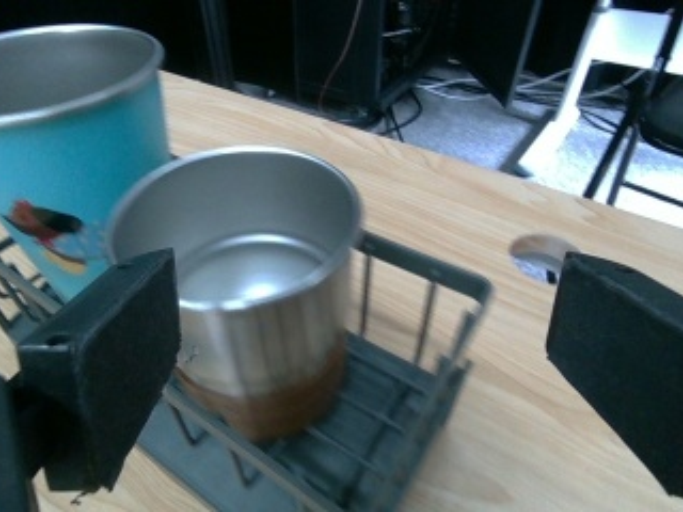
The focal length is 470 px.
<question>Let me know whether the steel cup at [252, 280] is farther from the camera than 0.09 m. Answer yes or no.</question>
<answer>yes</answer>
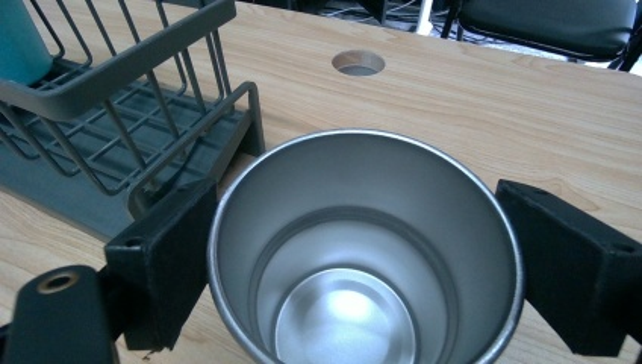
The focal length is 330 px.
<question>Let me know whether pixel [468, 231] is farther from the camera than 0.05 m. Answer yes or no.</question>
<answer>yes</answer>
